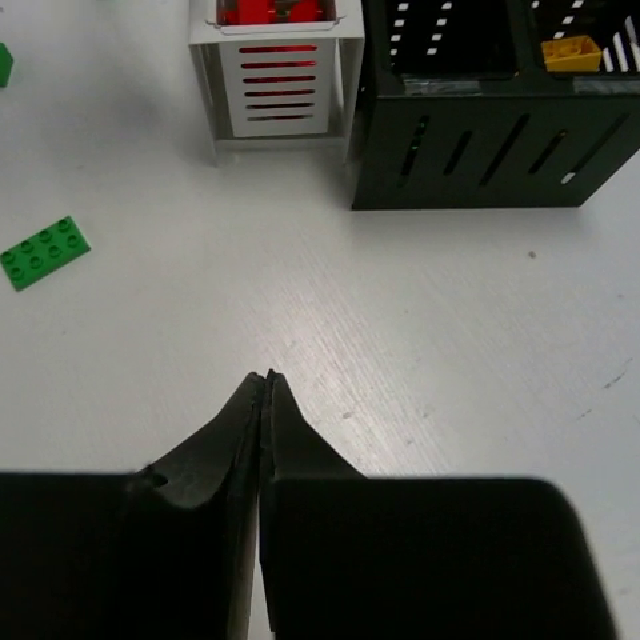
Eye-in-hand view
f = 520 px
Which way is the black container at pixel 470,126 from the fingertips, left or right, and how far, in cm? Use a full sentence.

Measured left/right from the fingertips, the black container at pixel 470,126 sits 11.9cm right.

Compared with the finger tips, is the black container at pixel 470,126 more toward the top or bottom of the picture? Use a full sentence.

The black container at pixel 470,126 is nearer the top of the picture than the finger tips.

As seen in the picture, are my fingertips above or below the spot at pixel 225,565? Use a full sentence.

In the picture, the fingertips are above the spot at pixel 225,565.

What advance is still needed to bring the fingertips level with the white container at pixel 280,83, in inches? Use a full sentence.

The forward distance from the fingertips along the gripper's axis to the white container at pixel 280,83 is 11.0in.

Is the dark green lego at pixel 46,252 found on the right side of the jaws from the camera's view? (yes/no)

no

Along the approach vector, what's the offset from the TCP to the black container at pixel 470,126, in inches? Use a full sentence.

The forward distance from the fingertips along the gripper's axis to the black container at pixel 470,126 is 8.8in.

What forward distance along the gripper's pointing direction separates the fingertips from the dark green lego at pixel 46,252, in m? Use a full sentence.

The fingertips would come level with the dark green lego at pixel 46,252 after a forward move of 0.217m.

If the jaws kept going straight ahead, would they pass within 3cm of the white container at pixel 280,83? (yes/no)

no

